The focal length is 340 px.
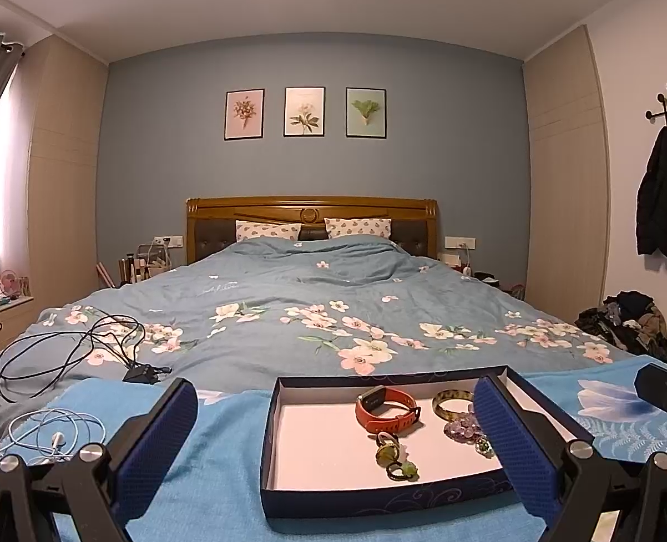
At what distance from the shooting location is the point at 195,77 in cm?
224.7

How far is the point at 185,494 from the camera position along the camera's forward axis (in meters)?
0.211

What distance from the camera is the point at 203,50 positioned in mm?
2210

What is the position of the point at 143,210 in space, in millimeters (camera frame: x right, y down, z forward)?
(-1503, -491, 2394)

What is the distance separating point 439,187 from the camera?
2416 mm

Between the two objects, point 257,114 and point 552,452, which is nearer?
point 552,452

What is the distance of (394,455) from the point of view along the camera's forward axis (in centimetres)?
27.0

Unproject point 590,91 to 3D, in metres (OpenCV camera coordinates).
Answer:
(1.665, -1.189, 1.515)

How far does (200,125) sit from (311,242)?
130.1 centimetres

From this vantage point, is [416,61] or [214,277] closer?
[214,277]

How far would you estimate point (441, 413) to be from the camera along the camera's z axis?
34.2 centimetres

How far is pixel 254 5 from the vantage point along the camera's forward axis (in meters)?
1.782

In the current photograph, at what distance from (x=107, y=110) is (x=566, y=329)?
11.182ft

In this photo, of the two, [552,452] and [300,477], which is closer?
[552,452]

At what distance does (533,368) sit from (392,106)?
7.278ft

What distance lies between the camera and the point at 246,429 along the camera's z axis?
314 millimetres

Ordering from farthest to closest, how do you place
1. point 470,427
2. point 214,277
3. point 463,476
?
point 214,277
point 470,427
point 463,476

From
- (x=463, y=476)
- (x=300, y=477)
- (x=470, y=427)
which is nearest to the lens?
(x=463, y=476)

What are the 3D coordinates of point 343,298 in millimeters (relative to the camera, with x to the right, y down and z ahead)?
(33, 92, 1158)

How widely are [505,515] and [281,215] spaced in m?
2.267

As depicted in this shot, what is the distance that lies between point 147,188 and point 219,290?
179.9 centimetres

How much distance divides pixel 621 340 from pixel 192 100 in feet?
10.415

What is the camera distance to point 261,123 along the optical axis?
7.617ft
